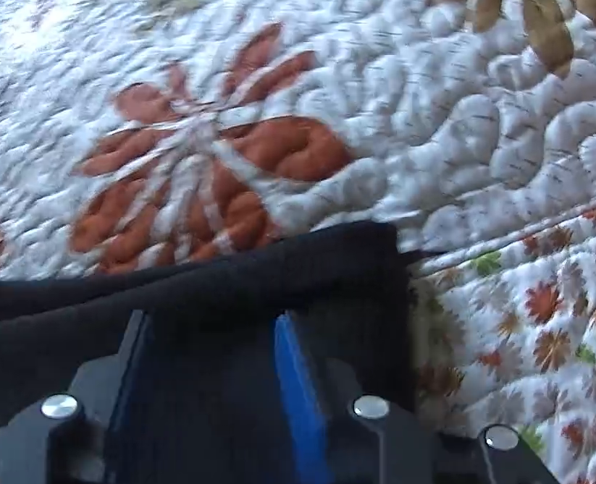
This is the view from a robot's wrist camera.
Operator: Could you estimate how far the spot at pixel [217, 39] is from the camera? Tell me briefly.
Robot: 0.213 meters from the camera.
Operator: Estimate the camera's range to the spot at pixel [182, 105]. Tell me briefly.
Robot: Around 0.210 meters.
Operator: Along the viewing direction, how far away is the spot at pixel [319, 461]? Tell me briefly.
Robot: 0.075 meters.
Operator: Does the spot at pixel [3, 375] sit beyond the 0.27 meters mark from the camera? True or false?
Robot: false
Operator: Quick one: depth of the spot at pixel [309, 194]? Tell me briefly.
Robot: Depth: 0.170 meters.
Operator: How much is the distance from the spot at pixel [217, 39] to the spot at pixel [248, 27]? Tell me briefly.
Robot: Roughly 0.019 meters.
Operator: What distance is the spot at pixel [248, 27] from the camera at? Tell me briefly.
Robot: Looks like 0.205 meters.
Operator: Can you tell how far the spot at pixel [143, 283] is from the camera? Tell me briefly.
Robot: Maybe 0.181 meters.
